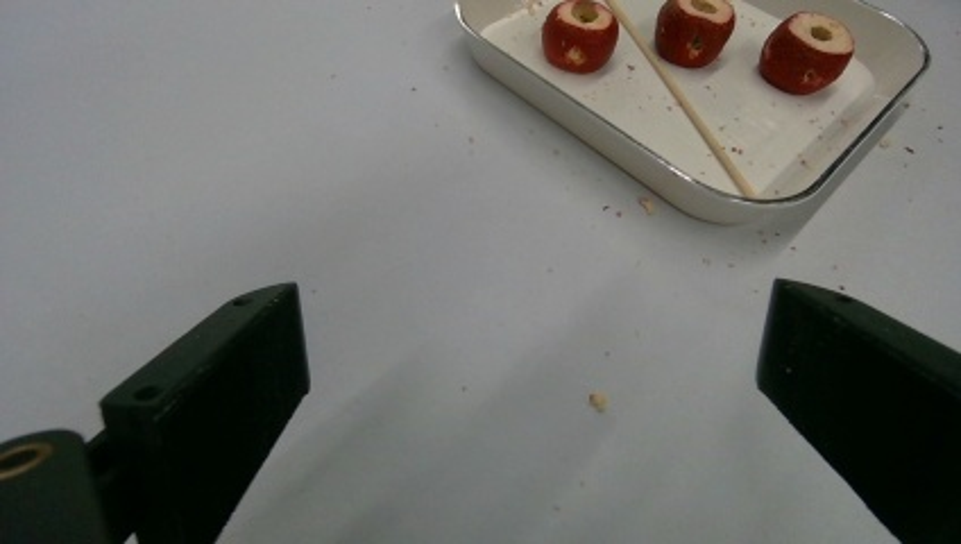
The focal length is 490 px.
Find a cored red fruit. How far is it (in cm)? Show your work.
Position in the image: (579, 30)
Edge pixels: (542, 36), (617, 36)
Size in the image = 617 - 542 = 75 px
True size: about 2.8 cm
Distance from the camera = focal length * true size / size in the image = 490 * 2.8 / 75 = 18.3 cm
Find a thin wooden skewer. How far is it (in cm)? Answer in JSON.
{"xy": [683, 98], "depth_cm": 18.9}
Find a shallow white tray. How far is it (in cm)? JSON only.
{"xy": [796, 139], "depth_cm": 18.3}
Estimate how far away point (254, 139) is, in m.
0.17
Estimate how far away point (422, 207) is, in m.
0.16
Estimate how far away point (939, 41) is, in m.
0.23
